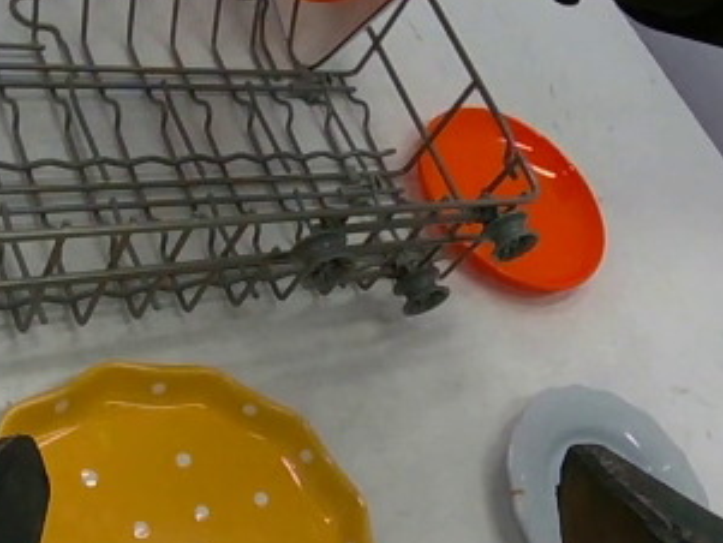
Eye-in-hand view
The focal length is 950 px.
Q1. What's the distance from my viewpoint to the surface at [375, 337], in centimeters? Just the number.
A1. 54.7

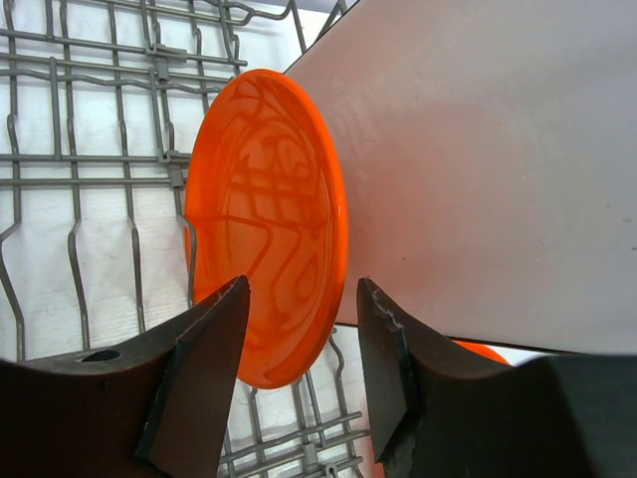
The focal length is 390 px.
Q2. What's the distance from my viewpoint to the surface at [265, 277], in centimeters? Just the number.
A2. 19.0

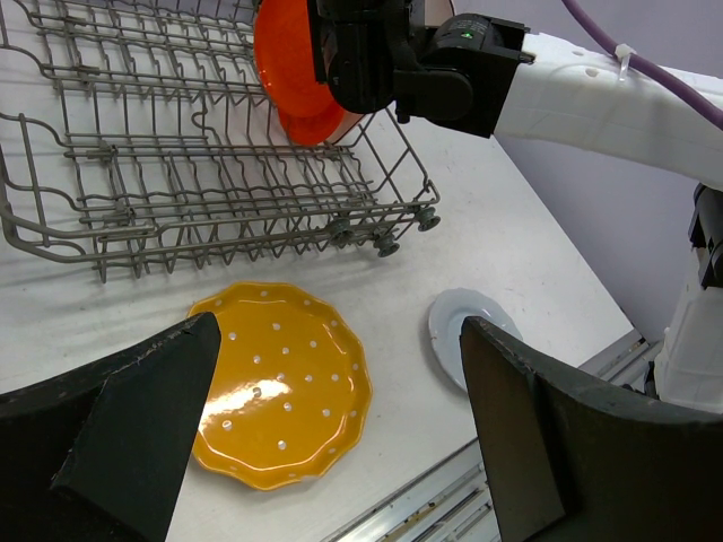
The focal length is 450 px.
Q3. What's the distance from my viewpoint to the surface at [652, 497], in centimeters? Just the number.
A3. 5.7

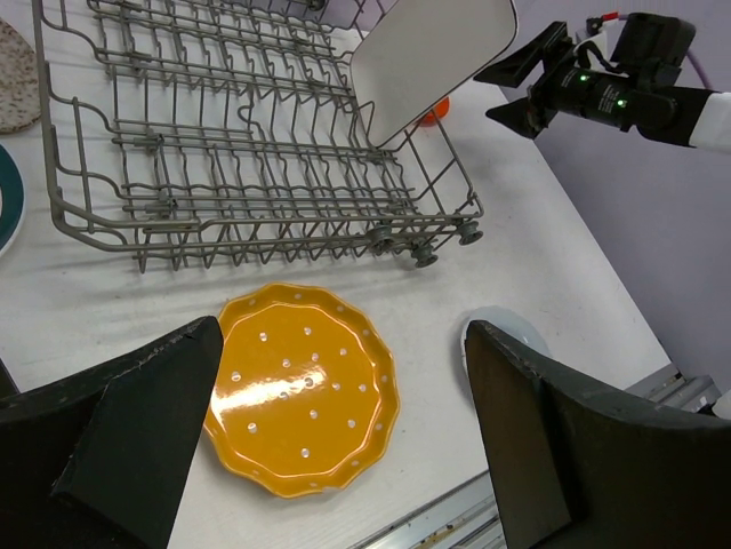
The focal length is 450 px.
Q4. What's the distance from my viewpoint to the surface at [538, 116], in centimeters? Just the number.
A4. 61.4

